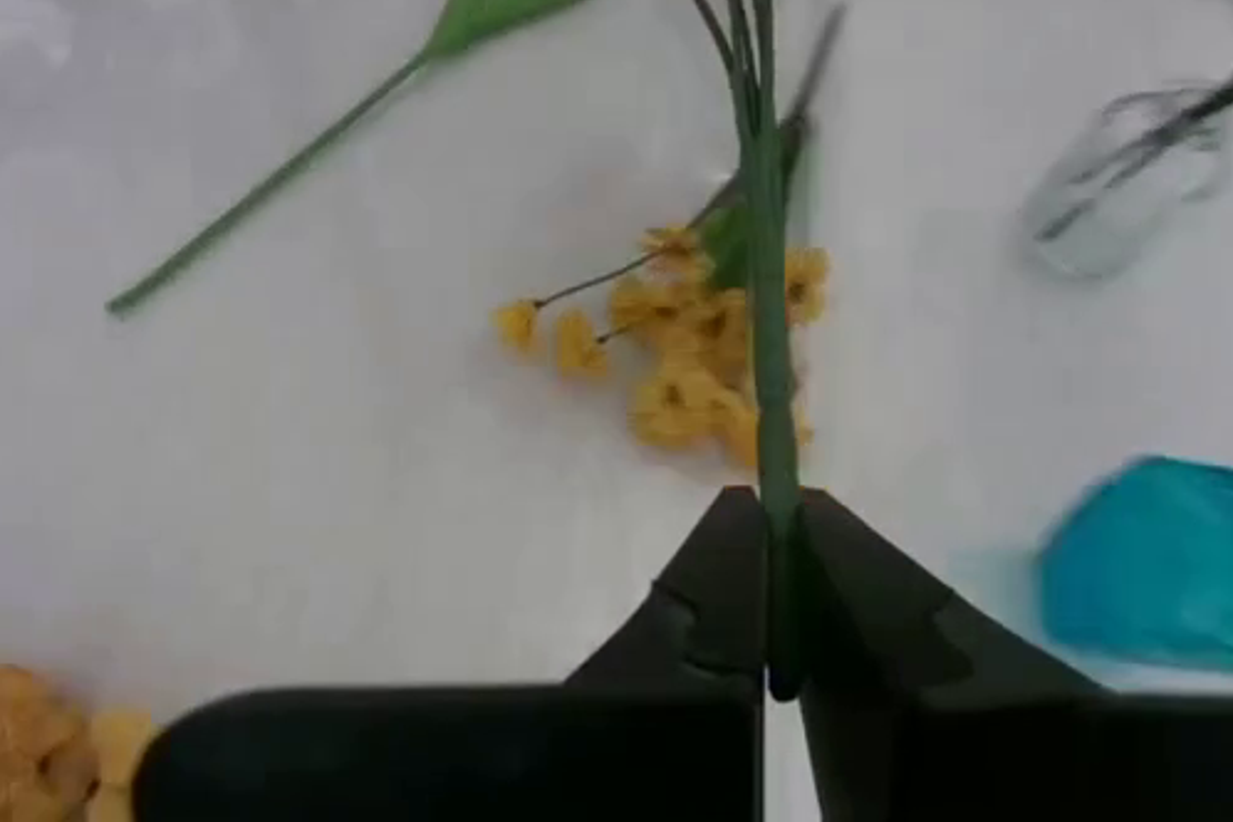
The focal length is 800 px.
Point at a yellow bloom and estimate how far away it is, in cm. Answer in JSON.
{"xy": [583, 352], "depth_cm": 32.6}
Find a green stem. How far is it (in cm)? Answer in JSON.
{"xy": [300, 162], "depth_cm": 36.7}
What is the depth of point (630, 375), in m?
0.347
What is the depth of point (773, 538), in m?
0.089
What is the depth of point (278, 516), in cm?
30.4
